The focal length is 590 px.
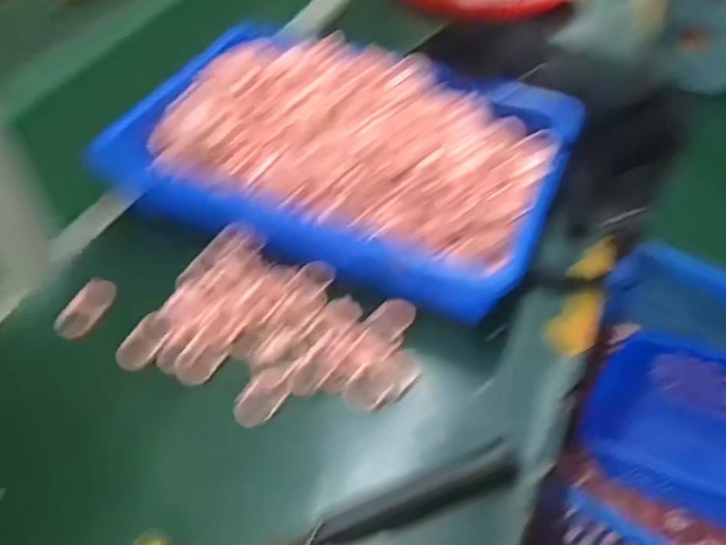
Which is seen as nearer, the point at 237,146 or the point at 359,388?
the point at 359,388

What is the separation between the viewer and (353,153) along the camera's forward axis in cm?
47.8

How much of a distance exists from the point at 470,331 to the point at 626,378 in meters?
0.64

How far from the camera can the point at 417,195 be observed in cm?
46.8

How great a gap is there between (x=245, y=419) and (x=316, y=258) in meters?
0.14

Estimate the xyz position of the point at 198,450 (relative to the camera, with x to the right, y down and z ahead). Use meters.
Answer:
(-0.155, 0.167, 0.555)

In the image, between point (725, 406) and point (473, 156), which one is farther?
point (725, 406)

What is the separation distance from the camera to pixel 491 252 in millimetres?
450

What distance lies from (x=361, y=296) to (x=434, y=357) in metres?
0.07

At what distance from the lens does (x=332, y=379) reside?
416mm

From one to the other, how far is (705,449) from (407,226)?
764 millimetres

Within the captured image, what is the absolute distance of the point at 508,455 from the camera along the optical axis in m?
0.38

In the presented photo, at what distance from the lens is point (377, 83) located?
497mm

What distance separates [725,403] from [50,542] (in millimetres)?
957

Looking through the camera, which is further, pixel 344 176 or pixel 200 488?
pixel 200 488

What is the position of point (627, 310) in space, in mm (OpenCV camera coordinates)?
(462, 66, 1030)

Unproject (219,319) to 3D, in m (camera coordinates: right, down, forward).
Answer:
(-0.109, 0.036, 0.448)

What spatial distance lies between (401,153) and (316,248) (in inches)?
4.04

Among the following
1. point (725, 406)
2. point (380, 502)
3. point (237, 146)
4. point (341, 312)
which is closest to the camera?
point (380, 502)

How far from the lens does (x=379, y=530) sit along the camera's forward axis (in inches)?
14.73

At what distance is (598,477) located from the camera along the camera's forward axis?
941 mm

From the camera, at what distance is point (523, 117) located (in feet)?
1.81

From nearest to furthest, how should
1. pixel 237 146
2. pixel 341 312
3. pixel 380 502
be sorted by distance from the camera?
1. pixel 380 502
2. pixel 341 312
3. pixel 237 146
